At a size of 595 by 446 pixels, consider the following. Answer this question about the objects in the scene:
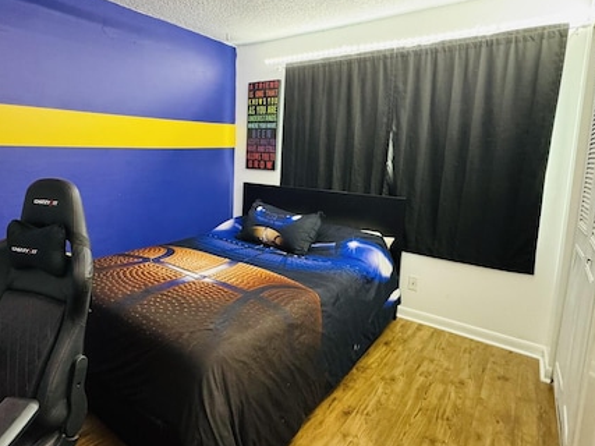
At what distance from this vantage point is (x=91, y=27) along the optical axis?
255cm

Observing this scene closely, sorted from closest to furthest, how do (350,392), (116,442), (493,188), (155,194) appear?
1. (116,442)
2. (350,392)
3. (493,188)
4. (155,194)

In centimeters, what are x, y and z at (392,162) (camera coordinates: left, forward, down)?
(-78, 317, -53)

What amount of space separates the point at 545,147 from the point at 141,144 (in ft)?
10.1

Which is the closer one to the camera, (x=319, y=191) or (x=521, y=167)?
(x=521, y=167)

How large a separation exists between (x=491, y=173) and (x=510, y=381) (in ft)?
4.50

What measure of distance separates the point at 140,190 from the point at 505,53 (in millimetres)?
3060

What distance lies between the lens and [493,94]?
8.85ft

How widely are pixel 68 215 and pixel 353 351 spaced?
1.86m

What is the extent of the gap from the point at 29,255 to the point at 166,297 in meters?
0.71

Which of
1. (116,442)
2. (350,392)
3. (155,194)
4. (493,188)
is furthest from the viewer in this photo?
(155,194)

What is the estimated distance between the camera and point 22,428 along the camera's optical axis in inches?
36.1

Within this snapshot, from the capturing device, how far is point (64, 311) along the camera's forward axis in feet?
3.97

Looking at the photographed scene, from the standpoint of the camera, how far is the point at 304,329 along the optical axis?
1.89 metres

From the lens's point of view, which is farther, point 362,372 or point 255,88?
point 255,88

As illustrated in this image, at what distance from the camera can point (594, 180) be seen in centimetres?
188

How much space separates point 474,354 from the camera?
2.84m

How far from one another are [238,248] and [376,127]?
157cm

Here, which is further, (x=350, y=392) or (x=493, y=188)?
(x=493, y=188)

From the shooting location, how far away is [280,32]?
3421mm

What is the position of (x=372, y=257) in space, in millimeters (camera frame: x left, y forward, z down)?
(-527, 2778, 232)

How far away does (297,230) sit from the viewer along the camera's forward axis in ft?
9.56

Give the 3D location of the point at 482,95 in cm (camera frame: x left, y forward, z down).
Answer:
(-132, 273, -94)
